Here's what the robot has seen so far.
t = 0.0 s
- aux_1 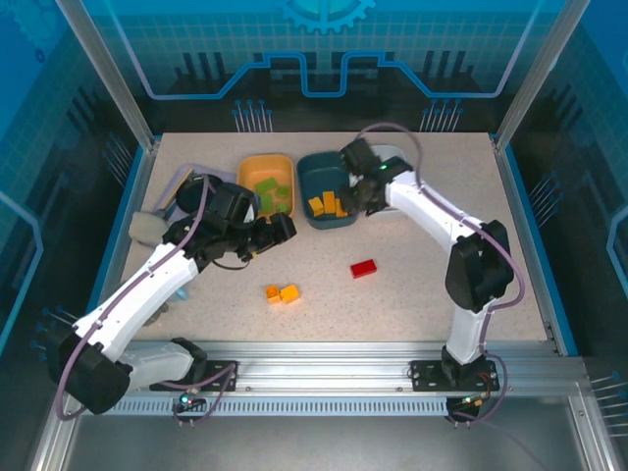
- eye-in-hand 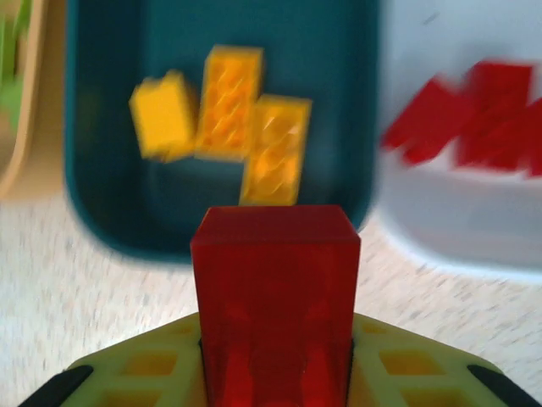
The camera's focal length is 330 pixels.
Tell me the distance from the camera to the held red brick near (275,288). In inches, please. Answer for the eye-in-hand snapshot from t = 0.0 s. 2.5
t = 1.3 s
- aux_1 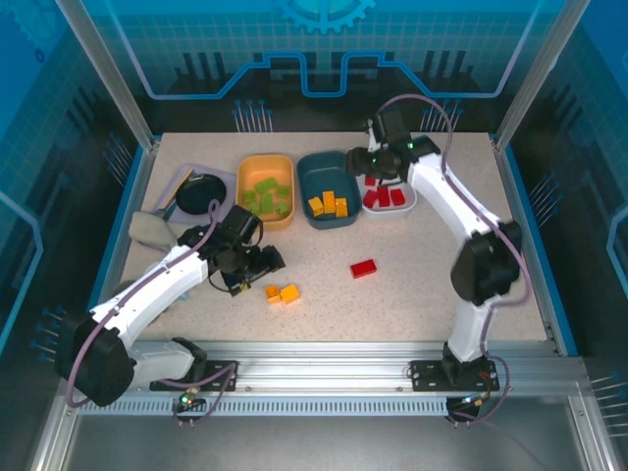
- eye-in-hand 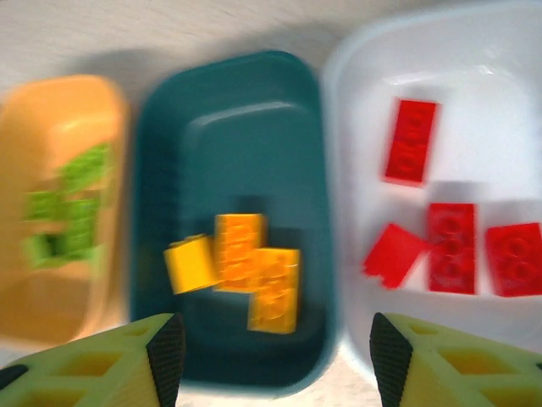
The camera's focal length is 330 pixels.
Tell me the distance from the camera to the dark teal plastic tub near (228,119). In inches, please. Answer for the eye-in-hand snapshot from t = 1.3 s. 12.7
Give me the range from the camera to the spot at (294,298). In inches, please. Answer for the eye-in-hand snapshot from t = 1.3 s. 10.4
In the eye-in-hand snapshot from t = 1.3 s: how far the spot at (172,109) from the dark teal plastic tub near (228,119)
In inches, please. 2.1
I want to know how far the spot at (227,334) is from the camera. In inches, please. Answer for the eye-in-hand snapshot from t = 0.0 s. 2.6
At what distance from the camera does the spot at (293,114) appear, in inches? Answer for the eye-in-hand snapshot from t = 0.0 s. 7.9
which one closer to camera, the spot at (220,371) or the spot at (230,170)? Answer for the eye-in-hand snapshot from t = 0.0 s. spot at (220,371)
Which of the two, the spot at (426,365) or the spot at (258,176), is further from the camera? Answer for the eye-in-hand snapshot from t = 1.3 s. spot at (258,176)
